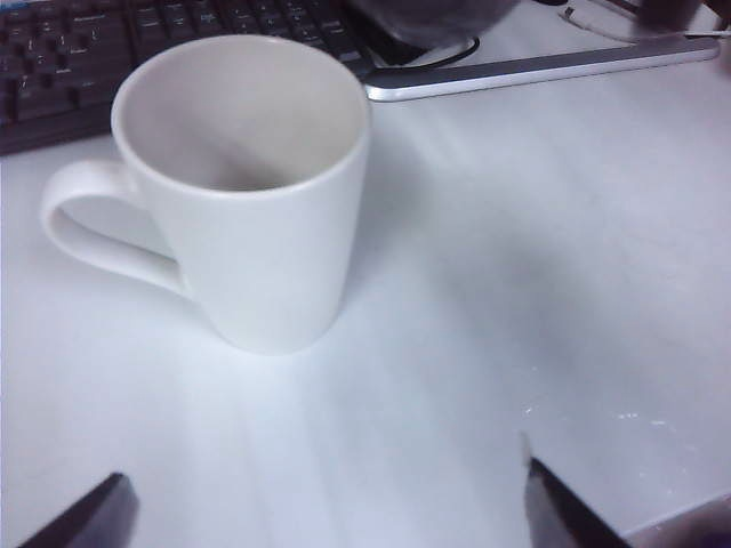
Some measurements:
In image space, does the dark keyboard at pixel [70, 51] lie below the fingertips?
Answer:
no
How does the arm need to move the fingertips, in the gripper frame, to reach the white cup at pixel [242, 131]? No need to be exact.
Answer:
5 centimetres left, 3 centimetres up and 16 centimetres forward
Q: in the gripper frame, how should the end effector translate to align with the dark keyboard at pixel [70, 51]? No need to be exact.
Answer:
19 centimetres left and 4 centimetres up
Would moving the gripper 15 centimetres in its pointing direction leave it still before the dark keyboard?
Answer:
yes
